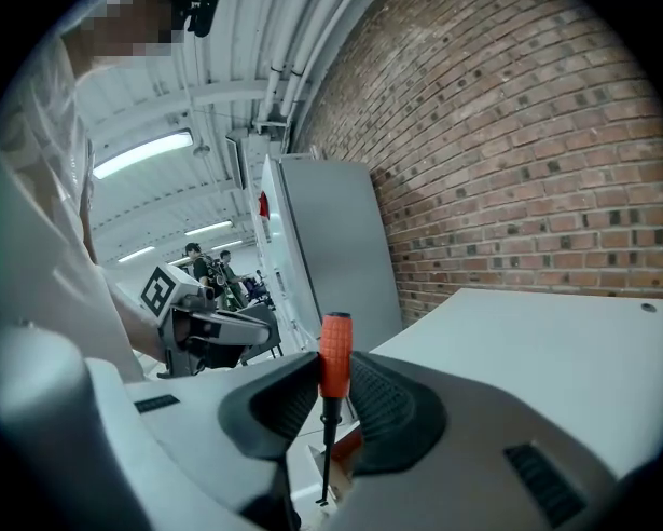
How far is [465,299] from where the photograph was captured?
52.3 cm

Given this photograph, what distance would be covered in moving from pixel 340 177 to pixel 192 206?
4053mm

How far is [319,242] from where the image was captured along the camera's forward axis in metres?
0.724

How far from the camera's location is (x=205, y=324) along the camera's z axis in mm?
168

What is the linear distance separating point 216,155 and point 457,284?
3.231 meters

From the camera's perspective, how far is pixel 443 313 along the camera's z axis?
49.1 centimetres

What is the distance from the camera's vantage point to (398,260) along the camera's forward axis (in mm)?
951

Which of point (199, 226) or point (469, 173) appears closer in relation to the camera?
point (469, 173)

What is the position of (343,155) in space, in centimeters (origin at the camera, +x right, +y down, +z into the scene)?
(9.0, -85.6, 113.7)

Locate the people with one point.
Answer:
(207, 270)

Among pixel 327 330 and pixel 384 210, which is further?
pixel 384 210

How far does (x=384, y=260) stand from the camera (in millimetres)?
892

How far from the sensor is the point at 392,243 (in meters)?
0.956

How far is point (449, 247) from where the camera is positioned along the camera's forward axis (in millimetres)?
647

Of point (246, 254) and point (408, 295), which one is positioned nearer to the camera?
point (408, 295)

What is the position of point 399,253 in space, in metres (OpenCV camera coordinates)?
(0.407, -0.076, 0.929)

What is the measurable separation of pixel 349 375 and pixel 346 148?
1370mm

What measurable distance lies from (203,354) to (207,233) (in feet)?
16.013
